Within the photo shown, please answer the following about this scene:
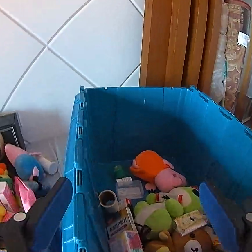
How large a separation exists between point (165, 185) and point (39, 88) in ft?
2.021

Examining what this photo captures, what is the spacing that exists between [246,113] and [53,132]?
149.9 centimetres

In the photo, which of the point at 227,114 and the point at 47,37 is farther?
the point at 47,37

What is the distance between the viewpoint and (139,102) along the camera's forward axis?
595 millimetres

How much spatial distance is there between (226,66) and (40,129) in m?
1.156

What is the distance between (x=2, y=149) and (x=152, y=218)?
0.583 m

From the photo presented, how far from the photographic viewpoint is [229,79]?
1029 mm

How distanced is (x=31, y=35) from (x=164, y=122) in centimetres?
62.0

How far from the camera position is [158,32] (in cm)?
71.1

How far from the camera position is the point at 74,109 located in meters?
0.406

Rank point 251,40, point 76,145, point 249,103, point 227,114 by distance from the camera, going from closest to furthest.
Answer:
1. point 76,145
2. point 227,114
3. point 251,40
4. point 249,103

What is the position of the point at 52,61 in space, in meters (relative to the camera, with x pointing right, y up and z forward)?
(-0.302, 0.264, 0.657)

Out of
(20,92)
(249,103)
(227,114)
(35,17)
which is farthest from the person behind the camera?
(249,103)

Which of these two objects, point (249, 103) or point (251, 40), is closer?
point (251, 40)

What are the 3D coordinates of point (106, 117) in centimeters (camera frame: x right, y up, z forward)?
(-6.5, 2.7, 59.8)

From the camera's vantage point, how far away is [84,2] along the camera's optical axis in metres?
0.592

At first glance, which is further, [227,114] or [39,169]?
[39,169]

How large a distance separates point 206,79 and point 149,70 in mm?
403

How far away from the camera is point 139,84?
2.827 feet

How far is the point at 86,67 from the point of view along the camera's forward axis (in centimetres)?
74.7

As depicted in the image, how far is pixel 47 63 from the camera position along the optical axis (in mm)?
649

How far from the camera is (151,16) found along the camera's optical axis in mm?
655

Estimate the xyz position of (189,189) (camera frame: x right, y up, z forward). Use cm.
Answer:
(16.5, -16.5, 42.7)
